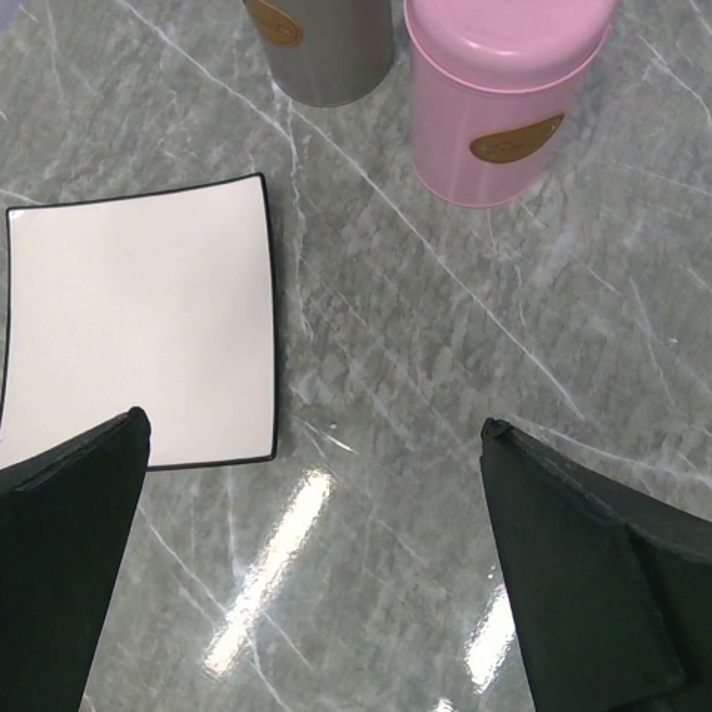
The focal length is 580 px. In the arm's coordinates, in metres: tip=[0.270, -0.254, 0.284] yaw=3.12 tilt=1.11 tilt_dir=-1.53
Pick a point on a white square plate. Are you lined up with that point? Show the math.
White square plate: at (138, 327)
Where the gripper would land, going straight down: (377, 471)
Offset right in the image ≈ -0.179 m
Offset up in the image ≈ 0.106 m
Image right, in the arm's axes = (cos(yaw), sin(yaw)) = (cos(3.12), sin(3.12)) = (-1.000, 0.022)
Image up, in the arm's axes = (-sin(yaw), cos(yaw)) = (-0.022, -1.000)
Move = offset right × image right + offset up × image up = -0.179 × (-1.000, 0.022) + 0.106 × (-0.022, -1.000) = (0.177, -0.110) m
New position = tip + move = (0.270, -0.254) + (0.177, -0.110) = (0.447, -0.364) m
Length of the move = √(0.177² + (-0.110)²) = 0.208 m
Lined up (within 0.02 m)? 0.208 ≥ 0.02, so no
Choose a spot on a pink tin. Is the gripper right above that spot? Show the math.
Pink tin: at (505, 97)
Where the gripper would land, going straight down: (377, 471)
Offset right in the image ≈ 0.078 m
Offset up in the image ≈ 0.190 m
Image right, in the arm's axes = (cos(yaw), sin(yaw)) = (cos(3.12), sin(3.12)) = (-1.000, 0.022)
Image up, in the arm's axes = (-sin(yaw), cos(yaw)) = (-0.022, -1.000)
Move = offset right × image right + offset up × image up = 0.078 × (-1.000, 0.022) + 0.190 × (-0.022, -1.000) = (-0.082, -0.188) m
New position = tip + move = (0.270, -0.254) + (-0.082, -0.188) = (0.188, -0.442) m
Length of the move = √((-0.082)² + (-0.188)²) = 0.205 m
Lined up (within 0.02 m)? 0.205 ≥ 0.02, so no
